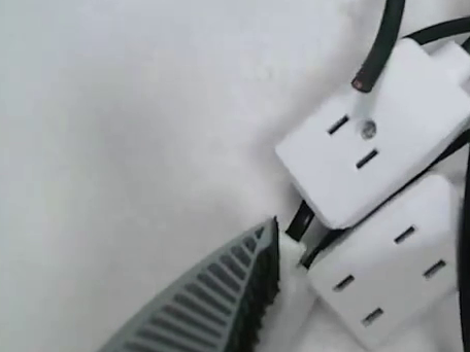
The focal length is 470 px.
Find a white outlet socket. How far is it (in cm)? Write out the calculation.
Pixel: (389, 272)
Edge pixels: (334, 313), (458, 220)
Apparent span = sqrt((458 - 334)**2 + (313 - 220)**2) = 155 px
Physical span ~ 4.5 cm
Distance = focal length * physical span / apparent span = 470 * 4.5 / 155 = 13.6 cm
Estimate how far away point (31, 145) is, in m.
0.165
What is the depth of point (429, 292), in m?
0.131
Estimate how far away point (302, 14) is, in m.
0.135
